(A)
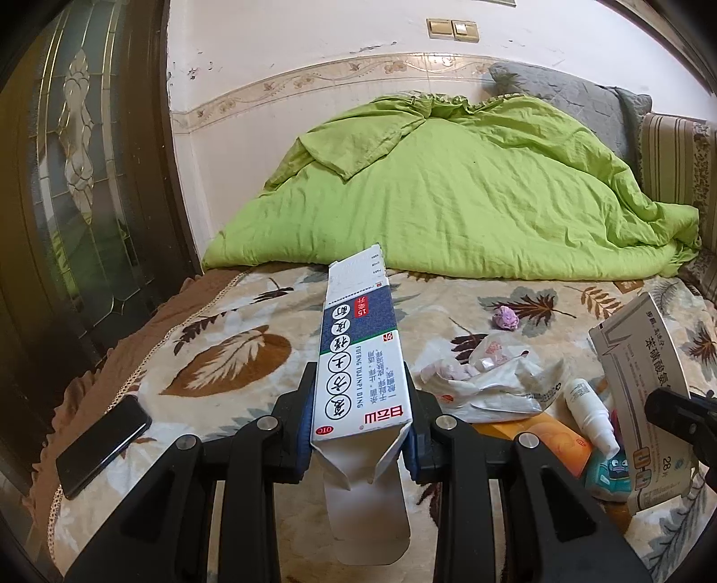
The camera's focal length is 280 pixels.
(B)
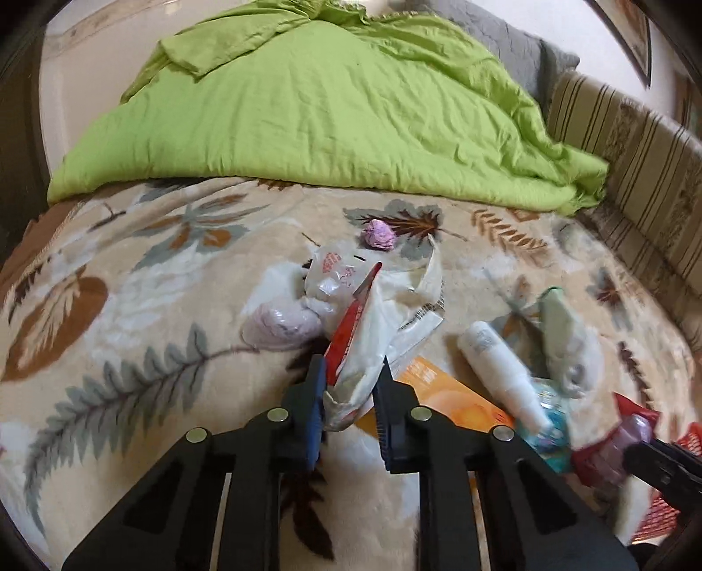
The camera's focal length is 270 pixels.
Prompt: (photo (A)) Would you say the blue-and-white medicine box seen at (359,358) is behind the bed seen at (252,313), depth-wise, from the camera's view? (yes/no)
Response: No.

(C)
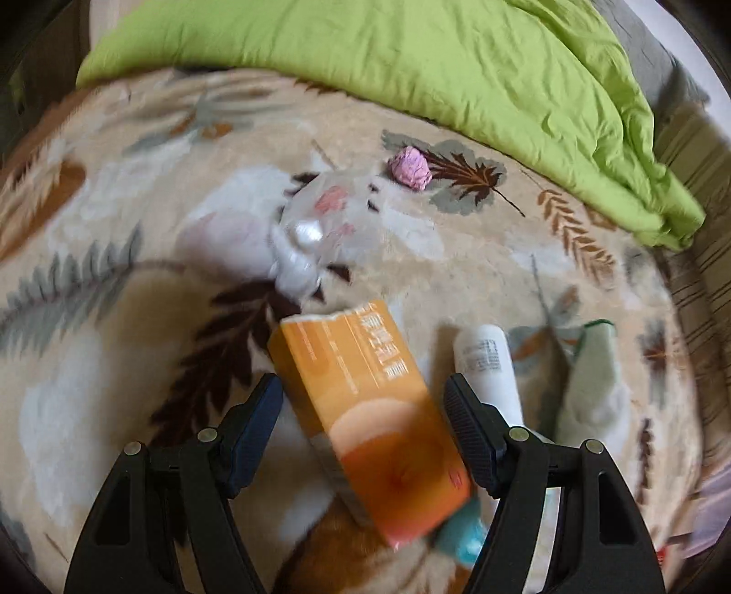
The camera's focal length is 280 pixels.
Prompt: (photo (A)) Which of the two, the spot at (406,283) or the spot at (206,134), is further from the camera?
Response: The spot at (206,134).

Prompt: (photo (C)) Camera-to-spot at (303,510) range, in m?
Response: Approx. 0.092 m.

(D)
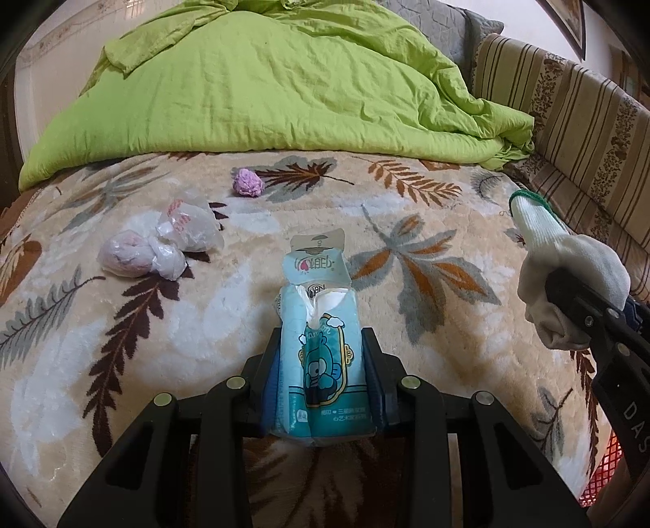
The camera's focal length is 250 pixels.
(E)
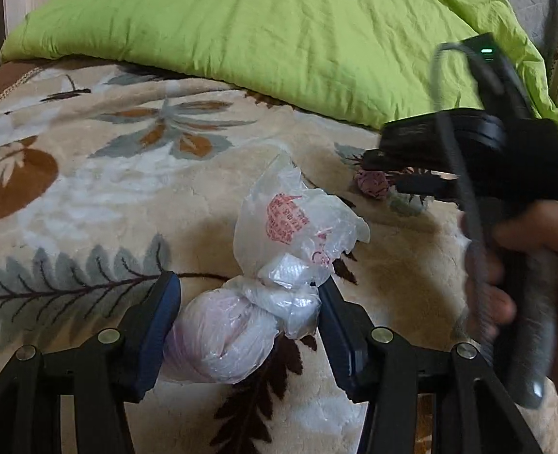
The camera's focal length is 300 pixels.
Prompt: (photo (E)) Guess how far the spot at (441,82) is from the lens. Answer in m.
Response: Approx. 0.396 m.

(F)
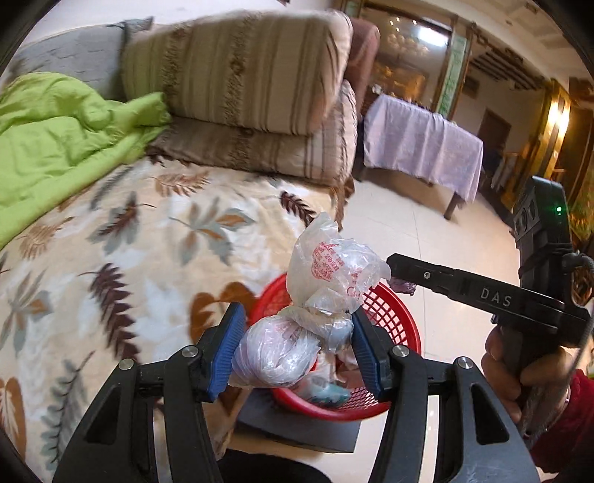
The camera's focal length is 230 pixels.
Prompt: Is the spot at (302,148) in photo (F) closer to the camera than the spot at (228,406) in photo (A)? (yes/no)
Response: No.

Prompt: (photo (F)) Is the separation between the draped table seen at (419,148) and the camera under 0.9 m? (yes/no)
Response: No.

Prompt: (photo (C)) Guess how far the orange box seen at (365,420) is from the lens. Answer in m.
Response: Approx. 0.097 m.

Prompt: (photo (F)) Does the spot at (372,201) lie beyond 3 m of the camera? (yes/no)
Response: No.

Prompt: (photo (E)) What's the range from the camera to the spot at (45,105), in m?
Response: Approx. 0.227 m.

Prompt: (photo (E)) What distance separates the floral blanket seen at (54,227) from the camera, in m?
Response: Approx. 0.155 m.

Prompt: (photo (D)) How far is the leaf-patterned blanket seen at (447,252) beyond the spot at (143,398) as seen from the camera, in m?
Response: Approx. 0.128 m.

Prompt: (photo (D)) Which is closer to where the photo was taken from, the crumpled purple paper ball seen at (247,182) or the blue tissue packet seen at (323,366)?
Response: The blue tissue packet.

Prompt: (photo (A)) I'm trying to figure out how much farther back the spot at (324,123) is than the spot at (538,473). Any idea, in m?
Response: Approx. 0.573 m.

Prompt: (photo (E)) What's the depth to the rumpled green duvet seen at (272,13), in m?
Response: Approx. 0.317 m.

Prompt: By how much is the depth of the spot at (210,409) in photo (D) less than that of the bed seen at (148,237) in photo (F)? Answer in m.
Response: 0.237 m.

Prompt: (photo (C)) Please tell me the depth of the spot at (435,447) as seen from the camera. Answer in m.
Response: Approx. 0.099 m.

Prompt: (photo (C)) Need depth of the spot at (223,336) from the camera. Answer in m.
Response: Approx. 0.116 m.

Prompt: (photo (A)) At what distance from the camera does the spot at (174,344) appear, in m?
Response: Approx. 0.340 m.

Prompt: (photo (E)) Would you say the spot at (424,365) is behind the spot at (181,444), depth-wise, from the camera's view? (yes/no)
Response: No.

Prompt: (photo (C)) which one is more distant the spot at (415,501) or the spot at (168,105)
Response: The spot at (168,105).

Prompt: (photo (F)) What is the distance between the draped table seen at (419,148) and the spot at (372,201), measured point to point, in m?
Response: Approx. 0.594 m.

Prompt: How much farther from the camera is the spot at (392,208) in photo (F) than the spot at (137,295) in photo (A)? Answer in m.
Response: 0.877 m.

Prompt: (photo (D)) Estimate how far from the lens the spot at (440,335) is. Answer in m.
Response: Approx. 0.154 m.

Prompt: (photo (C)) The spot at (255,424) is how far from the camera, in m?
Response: Approx. 0.083 m.

